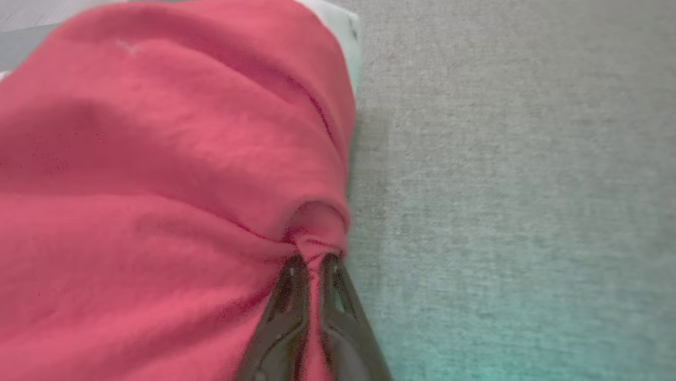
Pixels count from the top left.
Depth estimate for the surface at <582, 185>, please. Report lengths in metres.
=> 0.127 m.
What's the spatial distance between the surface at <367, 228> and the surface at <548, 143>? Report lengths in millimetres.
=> 75 mm.
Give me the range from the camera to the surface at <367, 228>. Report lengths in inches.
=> 4.9 in.
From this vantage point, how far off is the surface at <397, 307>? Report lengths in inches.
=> 4.1 in.
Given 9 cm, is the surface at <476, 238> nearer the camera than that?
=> No.
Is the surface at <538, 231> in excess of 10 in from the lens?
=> No.
